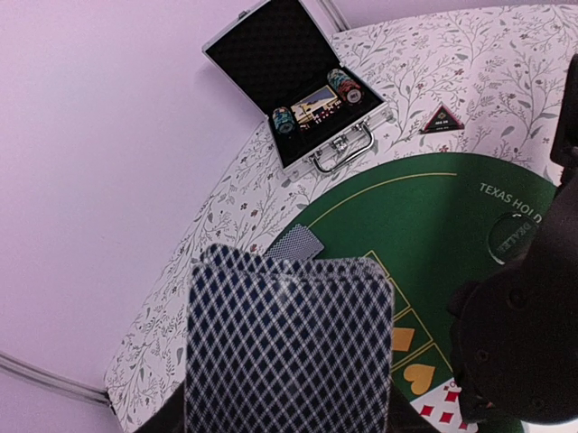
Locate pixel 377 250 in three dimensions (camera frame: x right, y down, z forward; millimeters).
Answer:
(107, 45, 352)

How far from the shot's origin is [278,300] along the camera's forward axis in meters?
0.066

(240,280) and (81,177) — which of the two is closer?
(240,280)

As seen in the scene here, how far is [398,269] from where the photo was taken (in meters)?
0.322

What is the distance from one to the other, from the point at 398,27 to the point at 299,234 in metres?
0.573

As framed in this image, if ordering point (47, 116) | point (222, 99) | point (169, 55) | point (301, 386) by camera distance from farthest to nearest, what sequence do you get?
point (222, 99) → point (169, 55) → point (47, 116) → point (301, 386)

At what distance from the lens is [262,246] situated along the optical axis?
1.567ft

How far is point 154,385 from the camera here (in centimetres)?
44.2

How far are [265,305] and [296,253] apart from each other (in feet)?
1.158

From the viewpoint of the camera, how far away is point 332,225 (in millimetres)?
415

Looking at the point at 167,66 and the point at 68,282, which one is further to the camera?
the point at 167,66

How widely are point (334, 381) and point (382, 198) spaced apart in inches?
13.86

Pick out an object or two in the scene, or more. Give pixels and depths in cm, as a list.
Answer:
- dark red-edged triangle (442, 120): 39.6 cm
- open metal case (298, 86): 60.5 cm

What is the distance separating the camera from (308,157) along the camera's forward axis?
48.3 cm

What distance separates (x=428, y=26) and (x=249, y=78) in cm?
41.6

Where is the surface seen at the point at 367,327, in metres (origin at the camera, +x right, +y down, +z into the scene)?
(0.018, 0.025, 0.063)

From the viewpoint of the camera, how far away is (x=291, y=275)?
2.75 inches

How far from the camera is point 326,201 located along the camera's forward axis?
44.7cm
